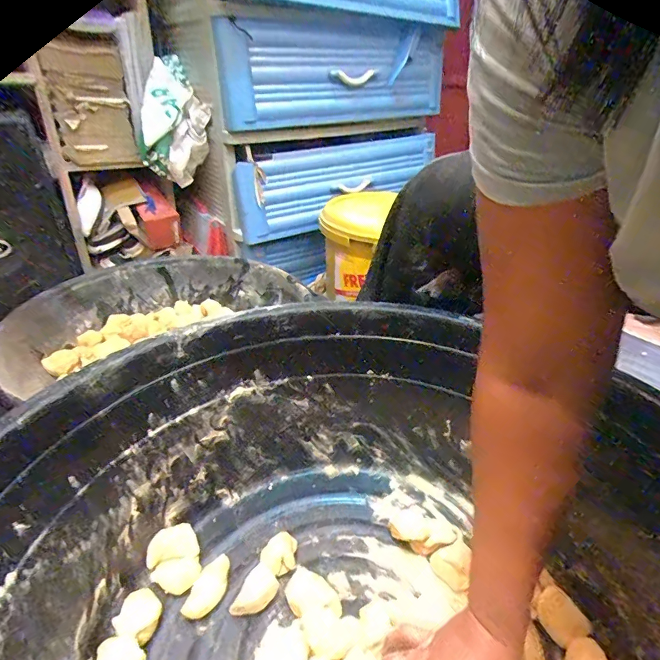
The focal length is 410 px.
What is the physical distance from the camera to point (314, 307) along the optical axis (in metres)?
0.588

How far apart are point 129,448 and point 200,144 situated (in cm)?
65.8

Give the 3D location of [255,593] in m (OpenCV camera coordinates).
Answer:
(-0.087, 0.307, 0.477)

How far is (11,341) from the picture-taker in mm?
717

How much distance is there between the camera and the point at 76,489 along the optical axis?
1.410ft

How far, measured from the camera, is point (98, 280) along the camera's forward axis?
90.0cm

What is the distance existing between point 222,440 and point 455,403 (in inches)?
13.25

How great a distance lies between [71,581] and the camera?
1.371 feet

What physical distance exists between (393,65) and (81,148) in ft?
2.255

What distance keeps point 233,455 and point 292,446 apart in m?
0.092

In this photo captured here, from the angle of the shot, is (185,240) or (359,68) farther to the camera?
(185,240)

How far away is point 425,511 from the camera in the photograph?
58.8 centimetres

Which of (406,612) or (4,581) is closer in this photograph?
(4,581)

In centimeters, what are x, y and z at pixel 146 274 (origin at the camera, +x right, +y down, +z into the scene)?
(-42.6, -12.8, 95.2)

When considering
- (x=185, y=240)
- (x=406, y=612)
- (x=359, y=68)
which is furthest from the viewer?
(x=185, y=240)

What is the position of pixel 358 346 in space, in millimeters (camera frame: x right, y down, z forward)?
(41, 24, 604)

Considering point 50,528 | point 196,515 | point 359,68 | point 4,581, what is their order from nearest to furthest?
point 4,581
point 50,528
point 196,515
point 359,68

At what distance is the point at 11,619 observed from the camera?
13.76 inches

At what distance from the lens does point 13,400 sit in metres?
0.560

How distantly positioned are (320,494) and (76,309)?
2.076ft

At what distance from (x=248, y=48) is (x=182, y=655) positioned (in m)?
0.876

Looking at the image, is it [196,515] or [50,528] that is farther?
[196,515]

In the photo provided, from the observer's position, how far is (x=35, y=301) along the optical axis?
780 mm
